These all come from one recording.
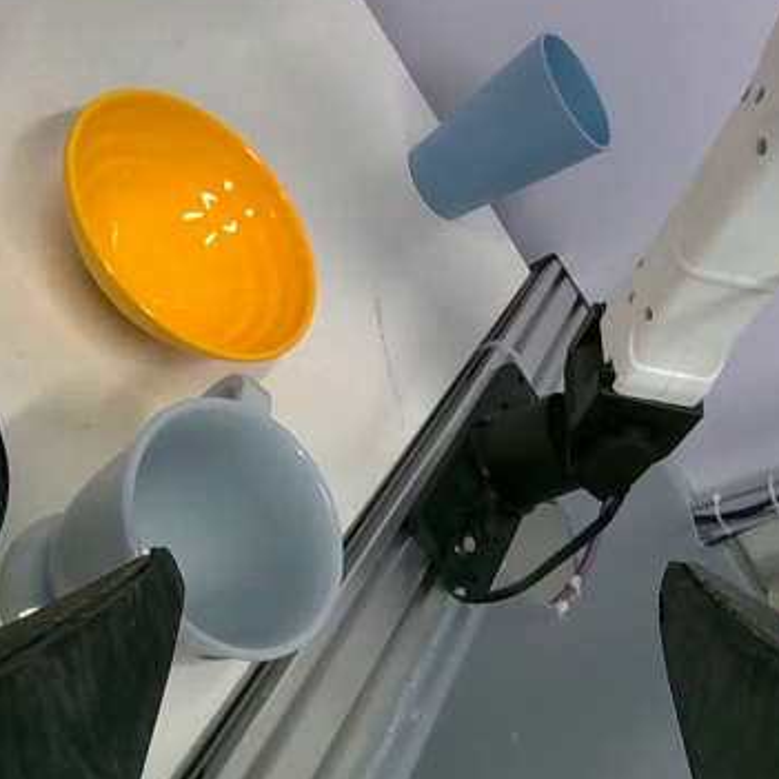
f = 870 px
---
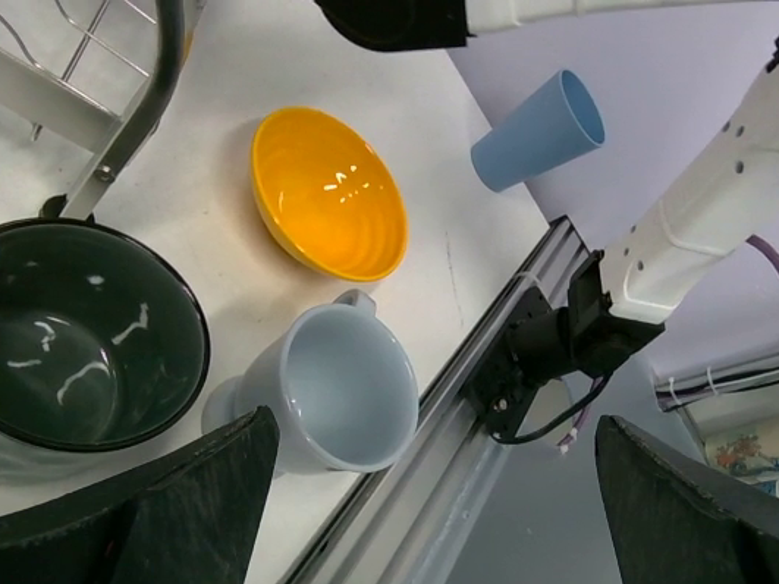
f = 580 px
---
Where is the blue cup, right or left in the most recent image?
right
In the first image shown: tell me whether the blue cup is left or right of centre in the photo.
right
